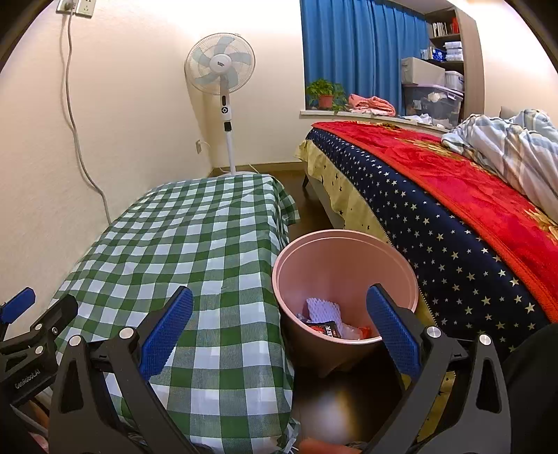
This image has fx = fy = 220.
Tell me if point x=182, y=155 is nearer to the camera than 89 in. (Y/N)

Y.

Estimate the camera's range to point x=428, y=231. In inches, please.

10.9 in.

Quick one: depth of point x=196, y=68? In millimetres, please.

972 mm.

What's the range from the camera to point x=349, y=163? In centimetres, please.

57.4 cm.

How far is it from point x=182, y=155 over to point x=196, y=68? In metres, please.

0.581 m.

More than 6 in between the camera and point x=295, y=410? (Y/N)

Y.

